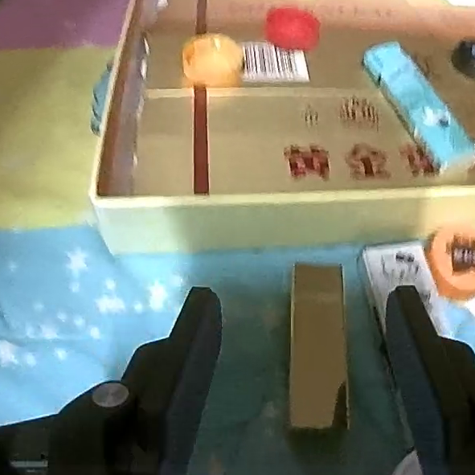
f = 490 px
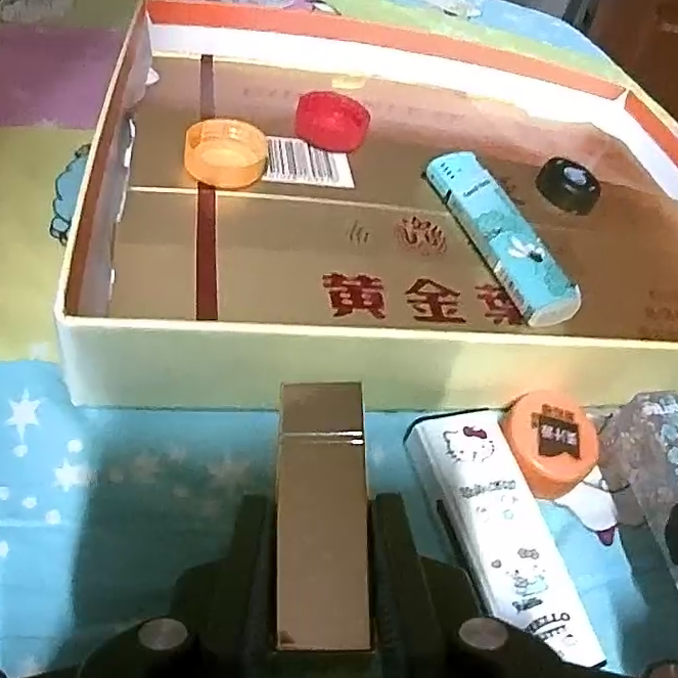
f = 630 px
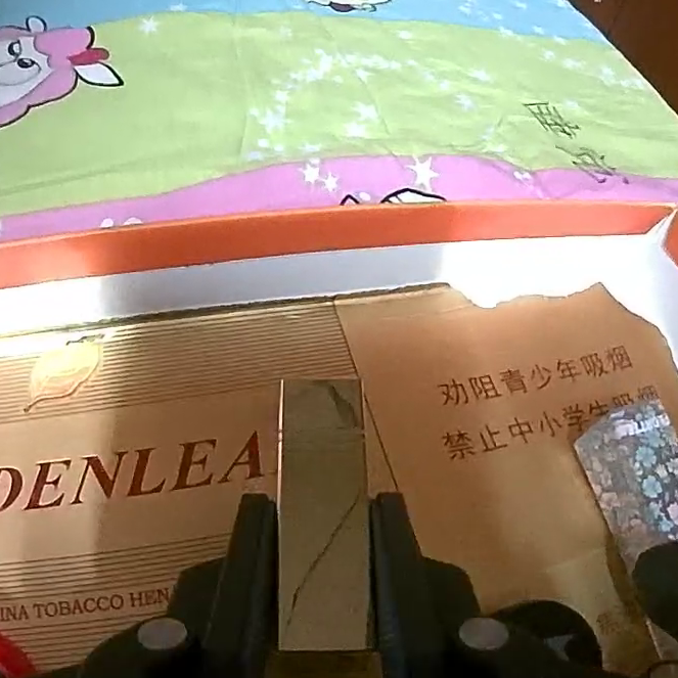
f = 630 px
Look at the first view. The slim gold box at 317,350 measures 1.8 centimetres across.
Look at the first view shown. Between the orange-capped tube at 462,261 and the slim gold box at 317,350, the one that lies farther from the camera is the orange-capped tube.
